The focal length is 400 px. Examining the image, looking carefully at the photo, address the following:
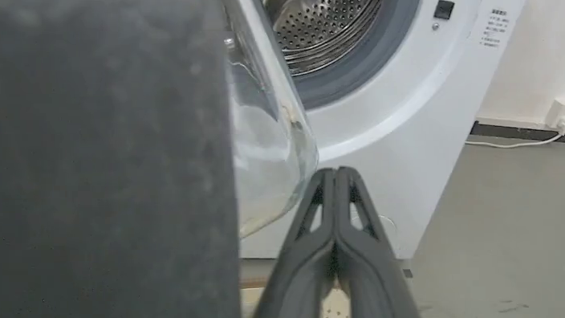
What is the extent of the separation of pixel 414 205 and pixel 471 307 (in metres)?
0.236

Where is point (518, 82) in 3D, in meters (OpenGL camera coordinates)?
(0.713, 0.234, -1.095)

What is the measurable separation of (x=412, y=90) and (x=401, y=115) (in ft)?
0.125

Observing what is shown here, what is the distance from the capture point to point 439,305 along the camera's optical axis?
67.9 cm

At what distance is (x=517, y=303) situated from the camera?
691 millimetres

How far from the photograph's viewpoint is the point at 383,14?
0.481 m

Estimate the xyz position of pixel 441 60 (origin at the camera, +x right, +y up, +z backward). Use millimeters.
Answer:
(212, 132, -501)

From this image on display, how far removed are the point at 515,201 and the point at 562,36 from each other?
511 mm

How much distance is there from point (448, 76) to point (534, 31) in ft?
2.440

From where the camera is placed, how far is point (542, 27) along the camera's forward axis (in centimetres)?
99.6

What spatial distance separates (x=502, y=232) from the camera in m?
0.846

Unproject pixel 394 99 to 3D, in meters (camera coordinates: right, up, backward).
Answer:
(0.155, 0.084, -0.535)

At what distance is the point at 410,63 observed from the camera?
506 millimetres

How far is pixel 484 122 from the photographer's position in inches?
45.93

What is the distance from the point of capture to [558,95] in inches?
44.25

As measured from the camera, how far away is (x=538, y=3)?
955mm

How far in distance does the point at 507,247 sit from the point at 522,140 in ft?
1.823
